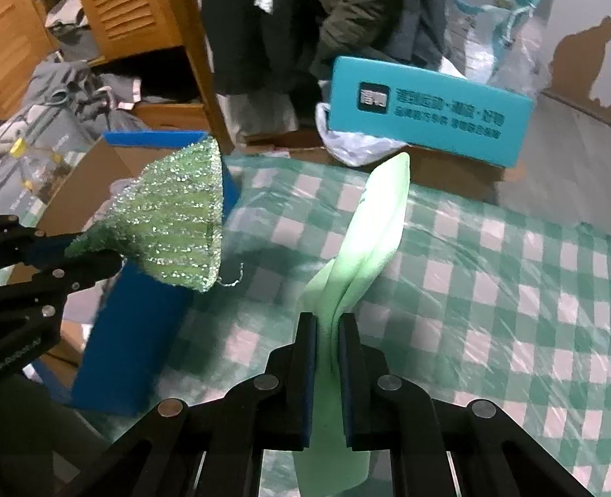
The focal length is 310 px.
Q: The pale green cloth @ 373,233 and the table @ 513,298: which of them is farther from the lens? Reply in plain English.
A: Probably the table.
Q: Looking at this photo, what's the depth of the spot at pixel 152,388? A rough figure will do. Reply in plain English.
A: It's roughly 277 mm from the lens.
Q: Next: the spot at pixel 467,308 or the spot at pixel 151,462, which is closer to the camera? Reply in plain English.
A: The spot at pixel 151,462 sits closer.
